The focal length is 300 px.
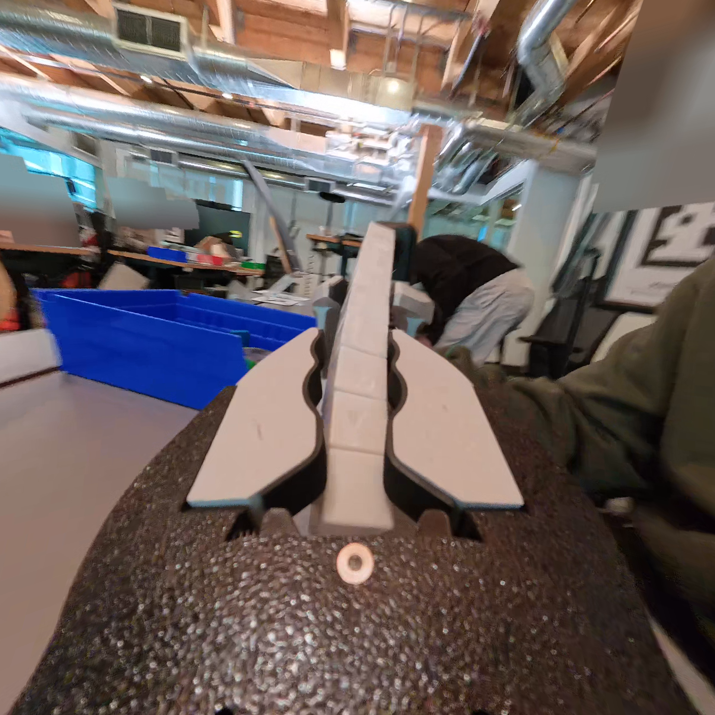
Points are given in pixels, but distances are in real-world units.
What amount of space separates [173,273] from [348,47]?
3215 mm

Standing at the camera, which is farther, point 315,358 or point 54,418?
point 54,418

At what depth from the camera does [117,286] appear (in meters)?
2.899

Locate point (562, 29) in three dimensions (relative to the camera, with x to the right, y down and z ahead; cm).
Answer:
(193.1, -309.1, 282.5)

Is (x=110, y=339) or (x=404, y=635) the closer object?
(x=404, y=635)

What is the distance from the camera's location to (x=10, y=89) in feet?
15.165

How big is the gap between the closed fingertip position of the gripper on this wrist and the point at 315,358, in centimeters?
4.2

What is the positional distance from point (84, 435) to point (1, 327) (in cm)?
333.0

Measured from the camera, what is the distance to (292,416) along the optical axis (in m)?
0.082

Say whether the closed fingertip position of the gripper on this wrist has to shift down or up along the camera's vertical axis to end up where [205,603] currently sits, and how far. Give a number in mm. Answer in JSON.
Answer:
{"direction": "down", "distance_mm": 47}

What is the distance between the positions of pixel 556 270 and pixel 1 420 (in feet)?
15.185

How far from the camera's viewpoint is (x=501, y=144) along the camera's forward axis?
3.166m

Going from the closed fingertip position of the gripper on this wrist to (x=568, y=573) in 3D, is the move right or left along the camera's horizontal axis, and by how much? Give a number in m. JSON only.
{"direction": "right", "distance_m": 0.036}

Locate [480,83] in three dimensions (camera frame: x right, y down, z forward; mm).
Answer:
(1429, -3190, 3494)

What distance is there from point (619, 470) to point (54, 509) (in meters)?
0.492

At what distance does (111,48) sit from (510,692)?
489.8 cm

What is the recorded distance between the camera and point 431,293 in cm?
123.0

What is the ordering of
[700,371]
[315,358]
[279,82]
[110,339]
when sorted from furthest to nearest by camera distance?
1. [279,82]
2. [110,339]
3. [700,371]
4. [315,358]

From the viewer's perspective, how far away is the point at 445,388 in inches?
3.61

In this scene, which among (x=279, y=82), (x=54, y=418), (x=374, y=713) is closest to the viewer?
(x=374, y=713)

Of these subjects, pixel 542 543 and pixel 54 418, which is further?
pixel 54 418

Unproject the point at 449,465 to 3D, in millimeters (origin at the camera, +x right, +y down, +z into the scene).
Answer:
(21, 25, 69)

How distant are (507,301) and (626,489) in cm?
97.2

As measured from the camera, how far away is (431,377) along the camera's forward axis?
9.6 centimetres

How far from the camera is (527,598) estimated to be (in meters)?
0.045

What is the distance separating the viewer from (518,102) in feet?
10.923

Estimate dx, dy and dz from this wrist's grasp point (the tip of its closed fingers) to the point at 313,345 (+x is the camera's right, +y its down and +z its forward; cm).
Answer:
(-1.6, 0.6, -3.1)
